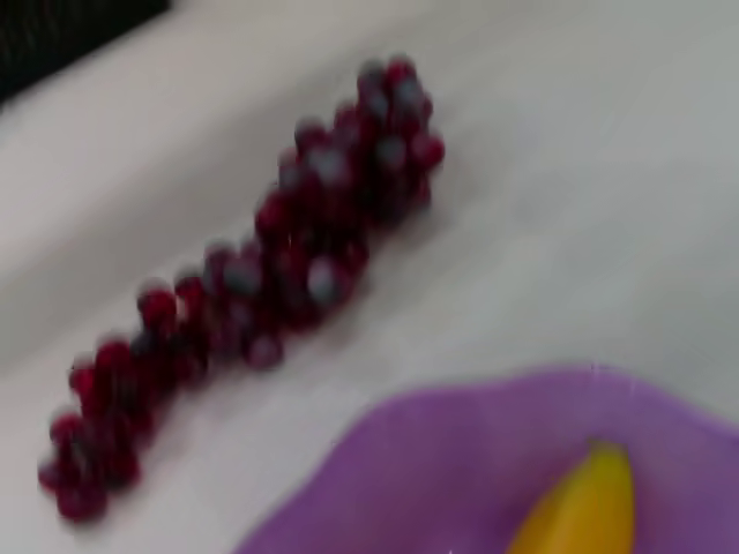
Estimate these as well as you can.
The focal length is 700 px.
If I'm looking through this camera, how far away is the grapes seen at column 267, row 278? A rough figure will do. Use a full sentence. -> From the lens, the grapes seen at column 267, row 278 is about 12 in away.
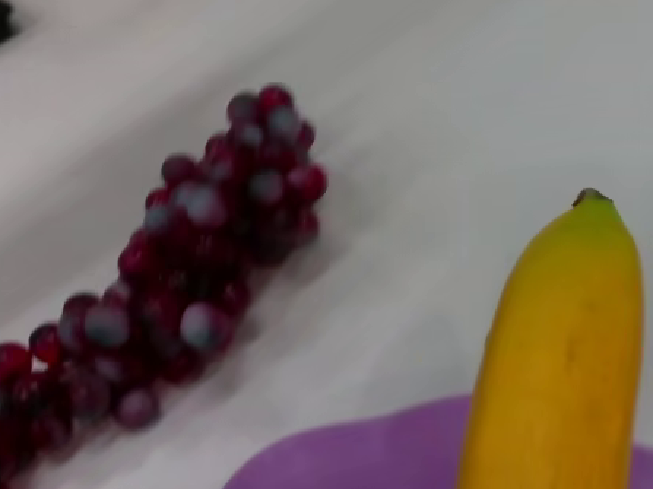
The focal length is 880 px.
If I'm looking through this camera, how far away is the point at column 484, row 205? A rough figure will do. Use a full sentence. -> From the lens, the point at column 484, row 205 is about 16 in away.
